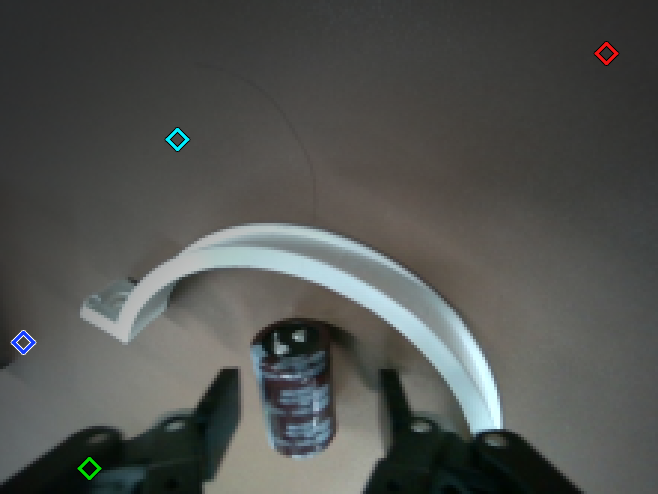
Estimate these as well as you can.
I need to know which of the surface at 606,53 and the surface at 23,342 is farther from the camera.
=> the surface at 23,342
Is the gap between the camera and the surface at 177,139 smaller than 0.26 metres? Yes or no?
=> yes
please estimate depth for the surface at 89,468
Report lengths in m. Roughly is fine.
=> 0.10 metres
